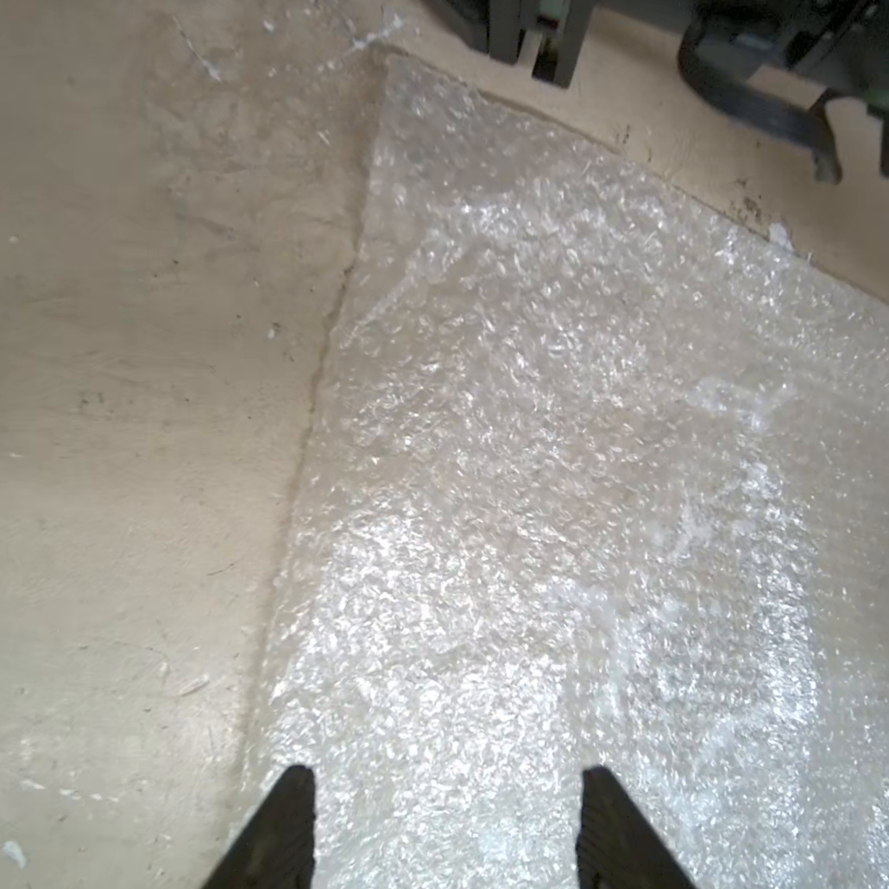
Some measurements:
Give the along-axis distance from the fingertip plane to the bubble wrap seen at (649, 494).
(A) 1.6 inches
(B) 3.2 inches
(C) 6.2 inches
C
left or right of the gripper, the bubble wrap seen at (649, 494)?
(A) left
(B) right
B
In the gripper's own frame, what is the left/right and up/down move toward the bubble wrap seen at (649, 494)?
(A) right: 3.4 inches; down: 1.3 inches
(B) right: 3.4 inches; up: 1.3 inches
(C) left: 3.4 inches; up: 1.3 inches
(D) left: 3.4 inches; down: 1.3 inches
A
